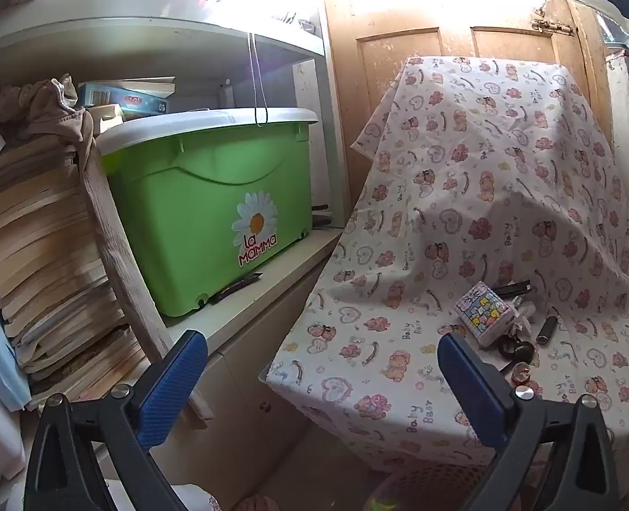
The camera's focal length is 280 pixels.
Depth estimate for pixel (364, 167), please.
The range from the camera to pixel (364, 167) is 634 millimeters.
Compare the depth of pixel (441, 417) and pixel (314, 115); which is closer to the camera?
For pixel (441, 417) versus pixel (314, 115), closer to the camera is pixel (441, 417).
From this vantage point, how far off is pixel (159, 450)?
The distance from the camera to pixel (159, 450) comes out to 242 millimeters.
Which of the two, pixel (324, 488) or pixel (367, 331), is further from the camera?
Between pixel (367, 331) and pixel (324, 488), the one that lies farther from the camera is pixel (324, 488).
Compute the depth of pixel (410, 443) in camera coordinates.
Pixel (410, 443) lies at roughly 203 millimeters from the camera.
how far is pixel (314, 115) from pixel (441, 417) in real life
A straight line from pixel (441, 417) to pixel (314, 115) would be 548 millimeters long.
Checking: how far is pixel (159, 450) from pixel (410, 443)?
The actual distance between pixel (159, 450) and pixel (410, 443) is close to 299 millimeters.
